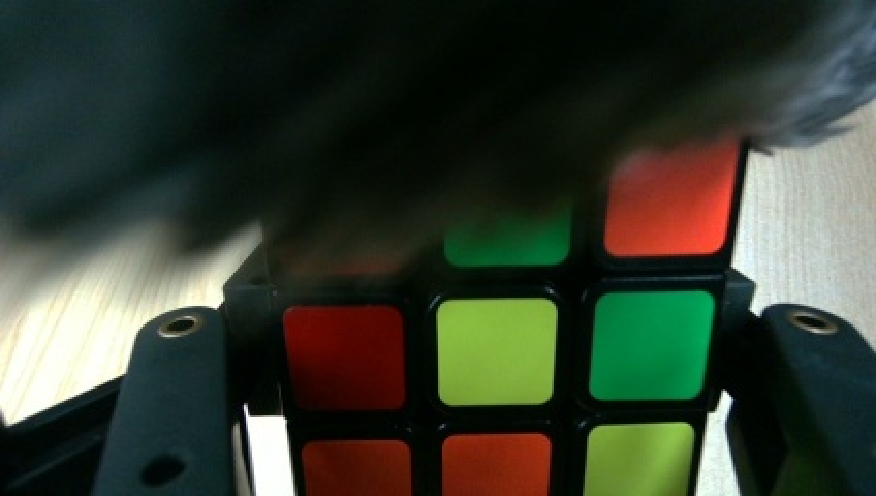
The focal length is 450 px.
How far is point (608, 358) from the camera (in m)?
0.07
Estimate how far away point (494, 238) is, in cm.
6.8
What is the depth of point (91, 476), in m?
0.06
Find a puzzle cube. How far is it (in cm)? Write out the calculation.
Position in the image: (496, 350)
Endpoints: (279, 319), (720, 319)
Span in pixels = 720 - 279 = 441 px
Real span ~ 6.7 cm
Distance = focal length * real span / span in pixels = 450 * 6.7 / 441 = 6.8 cm
